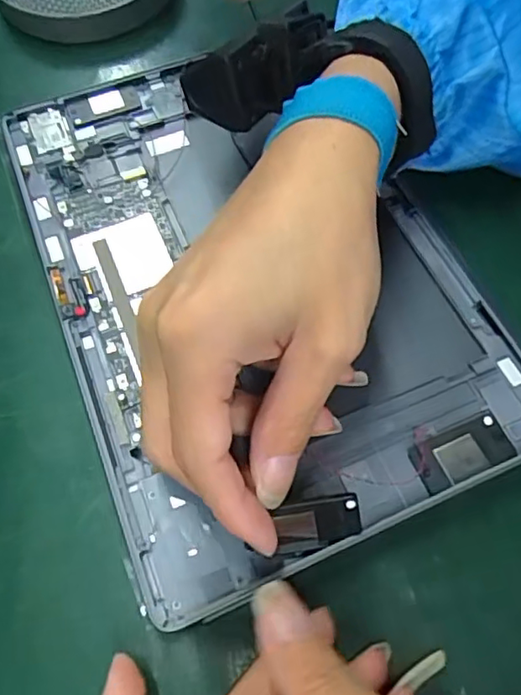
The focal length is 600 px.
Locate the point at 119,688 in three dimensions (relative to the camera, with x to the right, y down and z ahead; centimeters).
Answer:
(-4.2, 10.0, 18.6)

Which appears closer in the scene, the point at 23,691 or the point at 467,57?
the point at 23,691

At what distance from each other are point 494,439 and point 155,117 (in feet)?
0.736

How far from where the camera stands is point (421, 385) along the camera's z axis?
0.242 metres

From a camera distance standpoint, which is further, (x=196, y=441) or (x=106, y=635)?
(x=106, y=635)

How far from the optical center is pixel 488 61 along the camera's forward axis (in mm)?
235

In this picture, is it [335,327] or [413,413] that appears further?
[413,413]

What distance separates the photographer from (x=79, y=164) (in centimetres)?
28.8

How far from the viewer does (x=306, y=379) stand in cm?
18.5

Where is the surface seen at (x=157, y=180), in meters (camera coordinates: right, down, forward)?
(-0.050, -0.082, 0.283)

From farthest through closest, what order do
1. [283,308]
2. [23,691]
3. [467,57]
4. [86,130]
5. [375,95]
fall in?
[86,130] → [467,57] → [23,691] → [375,95] → [283,308]

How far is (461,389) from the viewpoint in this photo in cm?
24.0

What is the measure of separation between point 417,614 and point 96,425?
13.3 centimetres

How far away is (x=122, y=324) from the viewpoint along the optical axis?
0.248 meters

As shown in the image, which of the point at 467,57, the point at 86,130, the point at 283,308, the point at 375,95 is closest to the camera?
the point at 283,308

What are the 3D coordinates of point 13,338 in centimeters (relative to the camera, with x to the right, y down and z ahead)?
(-11.0, -0.4, 26.6)

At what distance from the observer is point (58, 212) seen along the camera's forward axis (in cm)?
27.6

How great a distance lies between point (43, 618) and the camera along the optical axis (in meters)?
0.224

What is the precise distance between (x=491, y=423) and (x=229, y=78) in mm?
170

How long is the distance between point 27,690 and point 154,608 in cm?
5.7

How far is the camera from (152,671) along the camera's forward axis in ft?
0.706

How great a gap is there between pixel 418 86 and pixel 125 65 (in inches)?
8.18

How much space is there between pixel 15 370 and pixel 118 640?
0.115m
